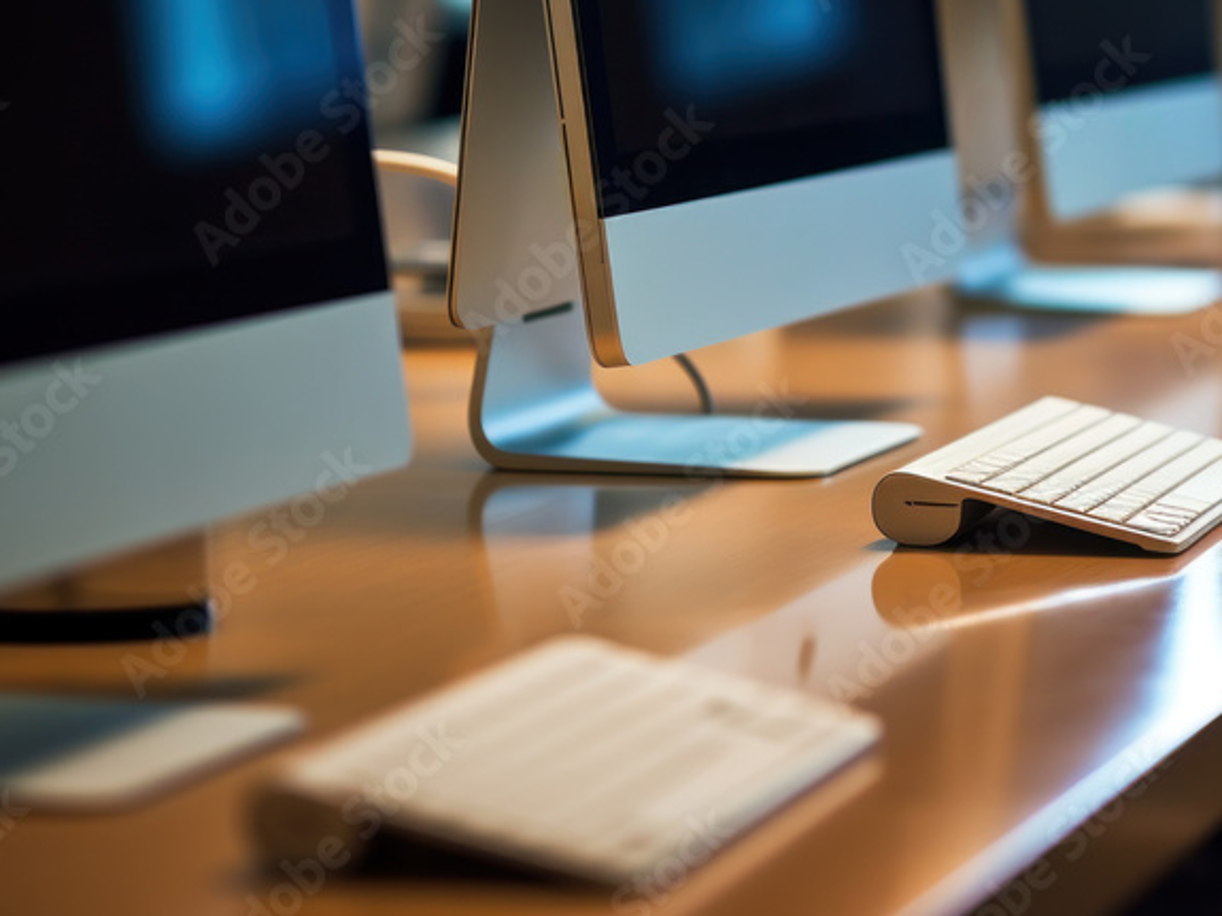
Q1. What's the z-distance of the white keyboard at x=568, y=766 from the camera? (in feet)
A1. roughly 3.7 ft

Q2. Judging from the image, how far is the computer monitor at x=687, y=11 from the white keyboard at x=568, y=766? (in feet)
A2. roughly 1.8 ft

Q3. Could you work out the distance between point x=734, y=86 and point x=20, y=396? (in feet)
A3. roughly 1.7 ft

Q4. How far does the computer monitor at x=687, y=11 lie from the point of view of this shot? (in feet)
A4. roughly 5.2 ft

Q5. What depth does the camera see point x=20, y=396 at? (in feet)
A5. roughly 3.9 ft

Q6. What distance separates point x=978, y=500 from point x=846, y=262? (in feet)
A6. roughly 0.9 ft

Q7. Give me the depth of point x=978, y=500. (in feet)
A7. roughly 4.7 ft

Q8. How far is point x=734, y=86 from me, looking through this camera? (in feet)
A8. roughly 5.3 ft

